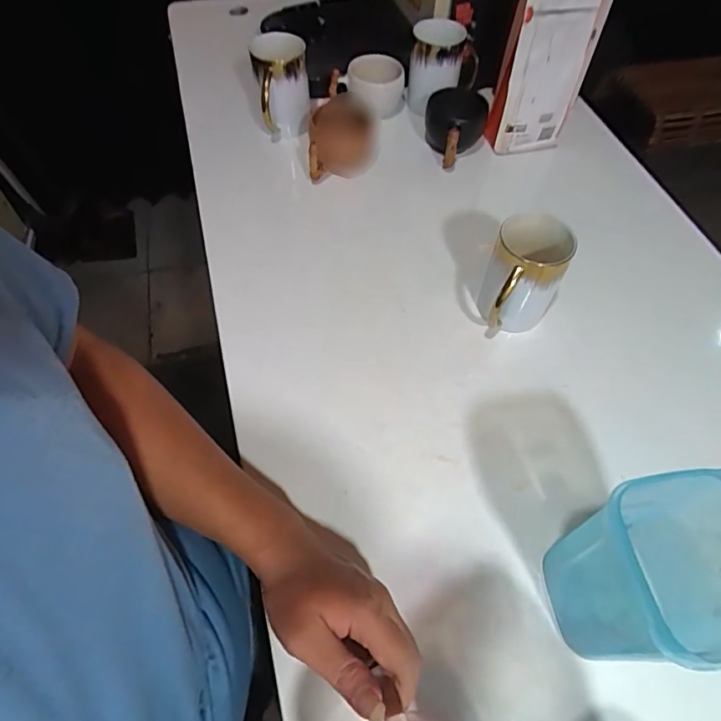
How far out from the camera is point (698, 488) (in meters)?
0.304

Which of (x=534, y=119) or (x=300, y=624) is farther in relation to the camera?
(x=534, y=119)

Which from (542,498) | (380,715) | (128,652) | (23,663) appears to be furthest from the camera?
(542,498)

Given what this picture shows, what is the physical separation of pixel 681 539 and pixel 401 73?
66.1 cm

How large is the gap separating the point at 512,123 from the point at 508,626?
1.994ft

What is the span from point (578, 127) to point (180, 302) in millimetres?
1409

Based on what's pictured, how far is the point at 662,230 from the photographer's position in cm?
68.2

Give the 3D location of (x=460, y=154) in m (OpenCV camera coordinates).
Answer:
(0.140, -0.288, 0.699)

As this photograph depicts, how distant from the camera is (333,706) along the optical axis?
350 millimetres

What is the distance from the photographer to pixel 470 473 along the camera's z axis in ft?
1.468

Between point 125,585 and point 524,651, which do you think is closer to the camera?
point 125,585

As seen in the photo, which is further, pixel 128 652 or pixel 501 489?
pixel 501 489

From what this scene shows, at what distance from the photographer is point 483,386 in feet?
1.604

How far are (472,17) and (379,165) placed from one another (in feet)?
0.792

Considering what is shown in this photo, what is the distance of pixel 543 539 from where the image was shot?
41.4 centimetres

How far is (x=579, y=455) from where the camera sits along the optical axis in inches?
17.61

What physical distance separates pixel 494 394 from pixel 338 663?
280 mm

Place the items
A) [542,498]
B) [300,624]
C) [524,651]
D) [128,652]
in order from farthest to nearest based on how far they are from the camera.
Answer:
[542,498] > [524,651] > [300,624] > [128,652]

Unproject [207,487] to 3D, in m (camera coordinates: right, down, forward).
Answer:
(-0.107, 0.089, 0.353)

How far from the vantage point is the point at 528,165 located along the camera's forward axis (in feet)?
2.373

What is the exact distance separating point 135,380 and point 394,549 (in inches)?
9.54

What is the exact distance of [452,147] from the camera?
2.064 feet

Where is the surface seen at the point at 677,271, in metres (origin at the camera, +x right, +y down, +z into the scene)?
(0.431, -0.121, 0.670)
